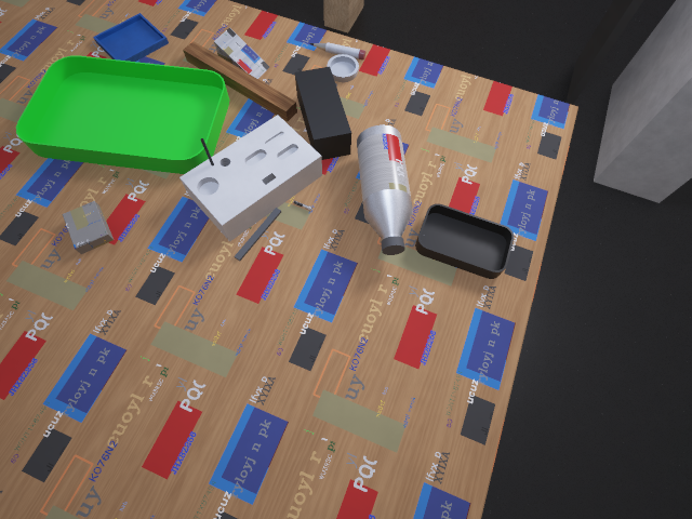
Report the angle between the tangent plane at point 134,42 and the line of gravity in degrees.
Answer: 90
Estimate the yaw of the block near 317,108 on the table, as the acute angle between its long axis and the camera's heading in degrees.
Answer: 17
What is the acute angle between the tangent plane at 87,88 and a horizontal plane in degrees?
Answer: 0
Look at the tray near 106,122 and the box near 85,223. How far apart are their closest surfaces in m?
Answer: 0.072
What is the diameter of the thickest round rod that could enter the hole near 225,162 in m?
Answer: 0.015
